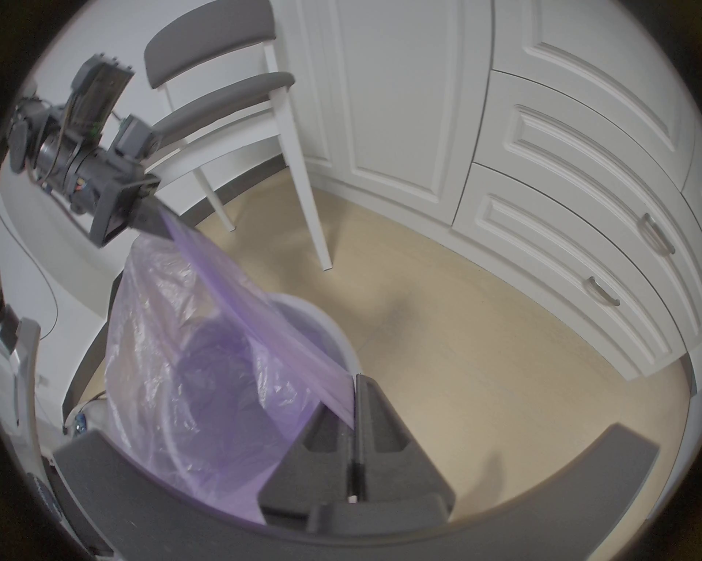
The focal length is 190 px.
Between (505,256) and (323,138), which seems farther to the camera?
(323,138)

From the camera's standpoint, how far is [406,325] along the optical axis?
0.407 metres

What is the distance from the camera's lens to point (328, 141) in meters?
0.535

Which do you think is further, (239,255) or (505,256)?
(239,255)

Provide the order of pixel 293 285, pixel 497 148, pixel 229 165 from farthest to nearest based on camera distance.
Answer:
pixel 229 165 > pixel 293 285 > pixel 497 148

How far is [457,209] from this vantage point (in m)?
0.410

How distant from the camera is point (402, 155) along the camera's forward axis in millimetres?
410

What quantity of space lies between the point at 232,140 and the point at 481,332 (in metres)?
0.600

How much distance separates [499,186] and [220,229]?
0.969 metres

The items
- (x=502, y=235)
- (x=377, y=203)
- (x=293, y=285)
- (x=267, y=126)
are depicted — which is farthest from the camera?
(x=377, y=203)

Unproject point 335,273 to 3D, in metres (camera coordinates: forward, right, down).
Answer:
(0.514, -0.043, -0.022)

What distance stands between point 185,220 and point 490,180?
47.13 inches

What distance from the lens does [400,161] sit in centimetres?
42.6

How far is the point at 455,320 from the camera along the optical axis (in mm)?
399

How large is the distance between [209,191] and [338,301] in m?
0.603

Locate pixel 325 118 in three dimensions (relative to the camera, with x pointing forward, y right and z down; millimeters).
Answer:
(467, -76, -496)

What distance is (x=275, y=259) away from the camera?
57.0cm

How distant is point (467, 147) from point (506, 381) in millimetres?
486

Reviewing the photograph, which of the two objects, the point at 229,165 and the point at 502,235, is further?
the point at 229,165

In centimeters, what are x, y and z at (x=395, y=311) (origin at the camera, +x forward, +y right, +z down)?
(43.1, 10.3, 7.0)

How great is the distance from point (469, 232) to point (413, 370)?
1.147ft

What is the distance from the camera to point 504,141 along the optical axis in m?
0.230

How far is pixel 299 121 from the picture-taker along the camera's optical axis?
539 mm
